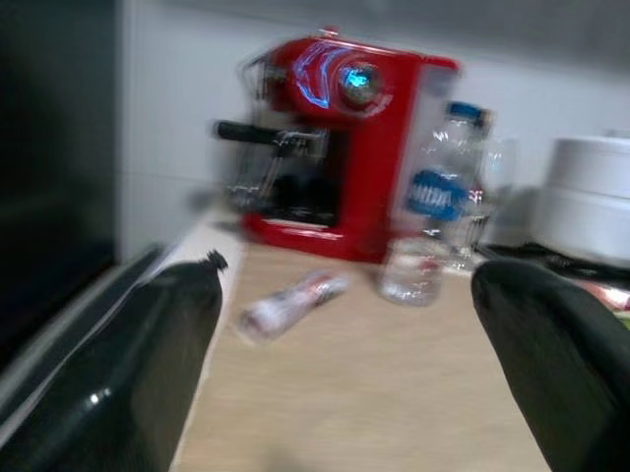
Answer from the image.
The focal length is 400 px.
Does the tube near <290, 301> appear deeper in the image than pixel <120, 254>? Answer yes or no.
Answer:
No
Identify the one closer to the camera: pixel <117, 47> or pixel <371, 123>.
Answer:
pixel <371, 123>
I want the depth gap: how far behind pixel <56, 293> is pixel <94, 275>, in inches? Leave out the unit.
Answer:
3.7
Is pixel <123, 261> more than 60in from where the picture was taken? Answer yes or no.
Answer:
No
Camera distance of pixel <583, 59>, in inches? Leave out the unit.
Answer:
30.6
